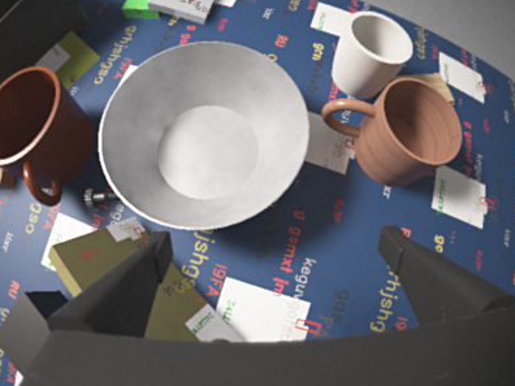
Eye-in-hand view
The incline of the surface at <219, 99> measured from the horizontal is 51°.
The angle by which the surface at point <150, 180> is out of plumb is 36°.
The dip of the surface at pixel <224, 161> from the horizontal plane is 0°.
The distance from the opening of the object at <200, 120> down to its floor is 0.054 metres.
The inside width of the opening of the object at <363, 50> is 0.057 metres.
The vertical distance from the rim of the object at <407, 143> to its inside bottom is 0.062 metres.
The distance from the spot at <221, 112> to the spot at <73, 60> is 0.195 metres.
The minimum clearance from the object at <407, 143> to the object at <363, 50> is 0.015 metres.
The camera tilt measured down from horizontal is 74°.
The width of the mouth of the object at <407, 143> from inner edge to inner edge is 0.076 metres.
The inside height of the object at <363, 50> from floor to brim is 0.069 metres.
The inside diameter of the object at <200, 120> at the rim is 0.160 metres.
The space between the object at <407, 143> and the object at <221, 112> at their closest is 0.024 metres.
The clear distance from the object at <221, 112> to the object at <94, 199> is 0.028 metres.
